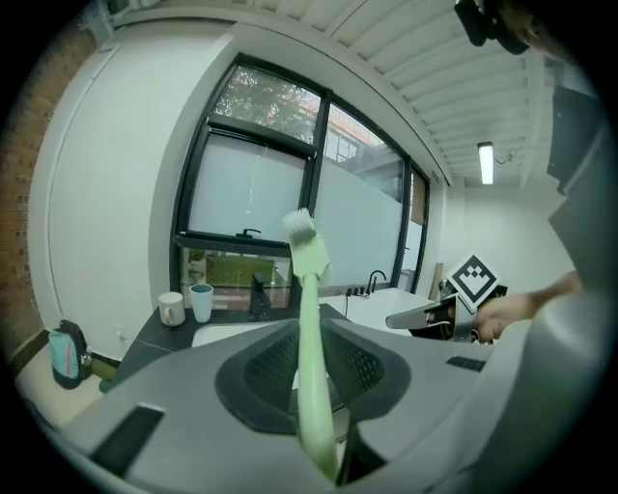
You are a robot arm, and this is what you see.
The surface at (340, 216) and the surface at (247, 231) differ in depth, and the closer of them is the surface at (247, 231).
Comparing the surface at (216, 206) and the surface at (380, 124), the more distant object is the surface at (380, 124).
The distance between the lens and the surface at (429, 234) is 2.92 metres.
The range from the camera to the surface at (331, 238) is 1.59 metres.
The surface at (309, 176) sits 1.30 metres from the camera.
